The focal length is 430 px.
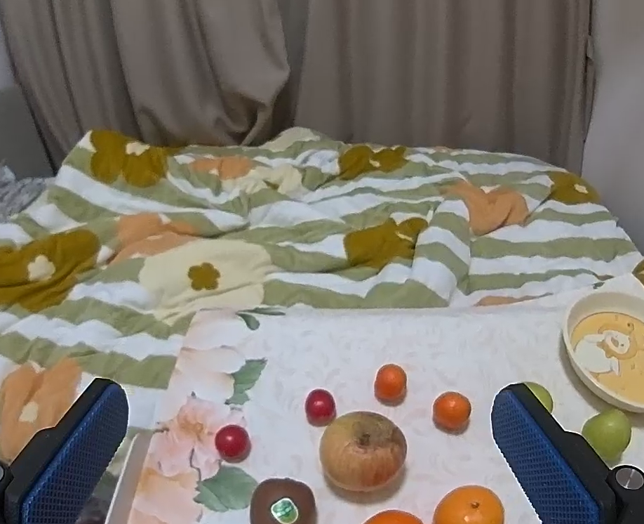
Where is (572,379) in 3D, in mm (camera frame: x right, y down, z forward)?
(286, 134, 420)

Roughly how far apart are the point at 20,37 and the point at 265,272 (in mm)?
1321

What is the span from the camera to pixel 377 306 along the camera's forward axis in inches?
28.53

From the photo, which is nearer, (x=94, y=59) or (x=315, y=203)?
(x=315, y=203)

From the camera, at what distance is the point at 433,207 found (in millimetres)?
1044

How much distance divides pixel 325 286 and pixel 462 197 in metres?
0.446

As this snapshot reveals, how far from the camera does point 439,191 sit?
113.5 cm

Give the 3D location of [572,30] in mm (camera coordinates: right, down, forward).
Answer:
(887, -811, 1179)

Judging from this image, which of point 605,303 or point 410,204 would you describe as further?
point 410,204

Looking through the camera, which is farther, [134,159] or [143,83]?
[143,83]

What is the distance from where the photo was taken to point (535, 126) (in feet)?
4.838

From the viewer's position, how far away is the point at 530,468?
0.279 ft

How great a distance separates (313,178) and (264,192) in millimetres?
184

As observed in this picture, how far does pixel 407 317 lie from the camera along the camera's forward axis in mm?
521

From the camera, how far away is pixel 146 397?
0.650 meters

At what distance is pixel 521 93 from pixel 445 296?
1.085 m

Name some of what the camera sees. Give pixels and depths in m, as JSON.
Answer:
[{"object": "brown apple", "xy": [363, 450], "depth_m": 0.314}, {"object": "kiwi", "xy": [282, 515], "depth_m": 0.289}, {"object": "striped floral duvet", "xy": [245, 258], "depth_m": 0.894}, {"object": "floral tablecloth", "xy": [455, 334], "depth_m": 0.494}]

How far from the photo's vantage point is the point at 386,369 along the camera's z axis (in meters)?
0.419
